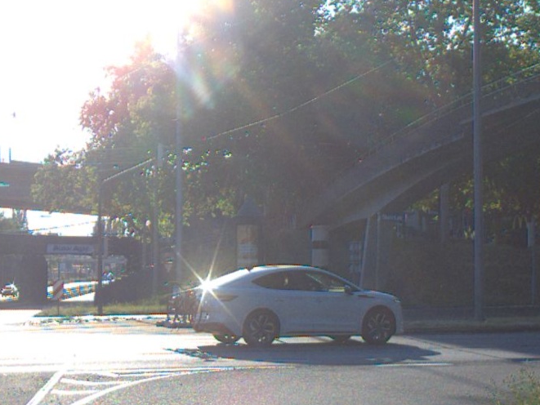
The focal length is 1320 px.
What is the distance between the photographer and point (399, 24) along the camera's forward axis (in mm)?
75081

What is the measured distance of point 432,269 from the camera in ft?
247

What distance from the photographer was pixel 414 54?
79.8m

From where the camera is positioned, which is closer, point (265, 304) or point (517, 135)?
point (265, 304)

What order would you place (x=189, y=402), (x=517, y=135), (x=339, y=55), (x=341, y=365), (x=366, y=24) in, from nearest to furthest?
1. (x=189, y=402)
2. (x=341, y=365)
3. (x=517, y=135)
4. (x=366, y=24)
5. (x=339, y=55)

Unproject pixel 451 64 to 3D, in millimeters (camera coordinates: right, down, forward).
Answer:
(9735, -7036, 72380)

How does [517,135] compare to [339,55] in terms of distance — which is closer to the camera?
[517,135]

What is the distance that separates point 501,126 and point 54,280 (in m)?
20.3

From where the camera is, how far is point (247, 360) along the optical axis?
22985 mm

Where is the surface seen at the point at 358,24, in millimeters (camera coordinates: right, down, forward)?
(4842, -9388, 74293)

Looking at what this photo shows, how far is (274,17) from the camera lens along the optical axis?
76.9 meters

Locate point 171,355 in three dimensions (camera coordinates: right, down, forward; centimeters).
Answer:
(-180, 268, 2409)

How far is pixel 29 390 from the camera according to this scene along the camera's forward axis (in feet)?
55.9

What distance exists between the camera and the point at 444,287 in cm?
7327

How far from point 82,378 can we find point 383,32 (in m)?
56.7

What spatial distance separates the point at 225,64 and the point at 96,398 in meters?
63.4

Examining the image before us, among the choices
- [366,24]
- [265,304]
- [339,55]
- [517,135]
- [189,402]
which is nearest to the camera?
[189,402]

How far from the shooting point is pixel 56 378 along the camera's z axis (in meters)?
19.0

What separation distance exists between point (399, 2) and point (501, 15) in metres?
5.73

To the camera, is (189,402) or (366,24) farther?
(366,24)

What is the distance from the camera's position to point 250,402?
1573 centimetres

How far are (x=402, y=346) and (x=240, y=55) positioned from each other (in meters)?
52.5

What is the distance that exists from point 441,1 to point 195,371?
5813cm
